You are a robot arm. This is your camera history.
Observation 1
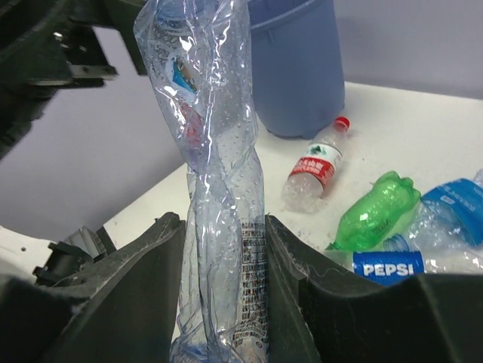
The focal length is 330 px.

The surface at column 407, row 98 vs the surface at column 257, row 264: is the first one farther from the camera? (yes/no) yes
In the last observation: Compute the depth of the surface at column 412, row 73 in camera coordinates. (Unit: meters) 0.724 metres
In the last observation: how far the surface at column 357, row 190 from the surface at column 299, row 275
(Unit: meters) 0.531 metres
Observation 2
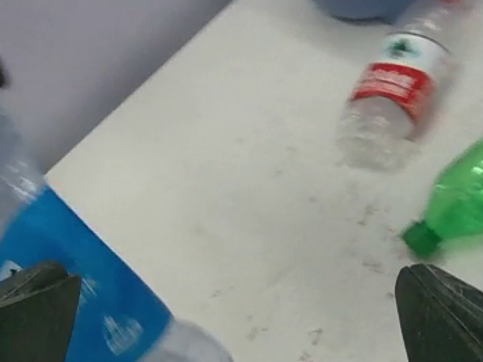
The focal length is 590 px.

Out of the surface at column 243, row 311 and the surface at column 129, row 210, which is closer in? the surface at column 243, row 311
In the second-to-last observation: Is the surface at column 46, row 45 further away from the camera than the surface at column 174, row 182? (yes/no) no
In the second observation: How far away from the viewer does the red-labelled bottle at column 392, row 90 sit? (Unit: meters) 0.551 metres
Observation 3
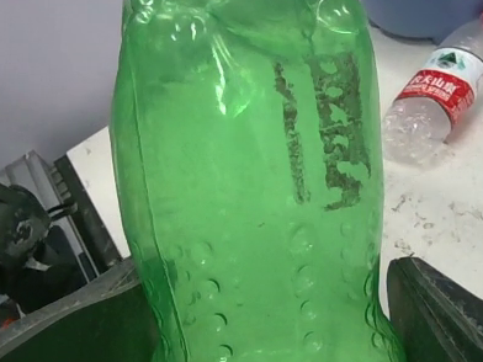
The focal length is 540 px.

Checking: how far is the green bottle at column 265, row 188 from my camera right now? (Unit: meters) 0.099 metres
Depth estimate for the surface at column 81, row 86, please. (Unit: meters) 0.802 metres
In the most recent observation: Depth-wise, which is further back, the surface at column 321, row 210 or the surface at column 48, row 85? the surface at column 48, row 85
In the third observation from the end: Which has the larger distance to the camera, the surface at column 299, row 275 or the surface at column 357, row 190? the surface at column 357, row 190
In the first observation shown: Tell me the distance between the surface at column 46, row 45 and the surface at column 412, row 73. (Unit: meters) 0.734 metres
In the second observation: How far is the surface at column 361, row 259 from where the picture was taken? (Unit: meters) 0.520 metres
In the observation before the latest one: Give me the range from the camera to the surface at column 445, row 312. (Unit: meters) 0.114 metres
